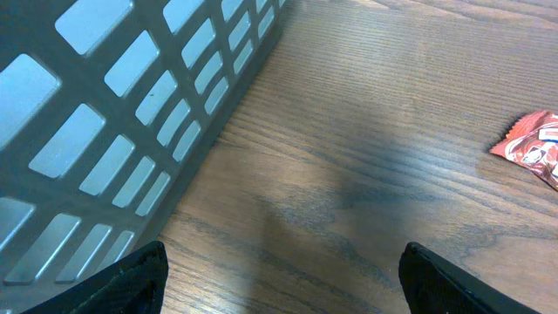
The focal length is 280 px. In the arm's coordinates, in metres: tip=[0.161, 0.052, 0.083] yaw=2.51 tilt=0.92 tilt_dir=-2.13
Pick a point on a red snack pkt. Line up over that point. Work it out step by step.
Red snack pkt: at (527, 147)
Where the gripper would land: (292, 276)
Gap right in the picture ≈ 0.163 m
Gap up in the picture ≈ 0.081 m
Picture right, in the arm's axes = (cos(yaw), sin(yaw)) = (cos(2.51), sin(2.51)) = (-0.807, 0.590)
Picture up, in the arm's axes = (-sin(yaw), cos(yaw)) = (-0.590, -0.807)
Move = gap right * picture right + gap up * picture up = 0.163 * (-0.807, 0.590) + 0.081 * (-0.590, -0.807) = (-0.179, 0.031) m
New position = tip + move = (0.161, 0.052) + (-0.179, 0.031) = (-0.018, 0.083) m
Distance to move = sqrt((-0.179)^2 + 0.031^2) = 0.182 m
Already lined up (within 0.02 m)? 0.182 >= 0.02, so no
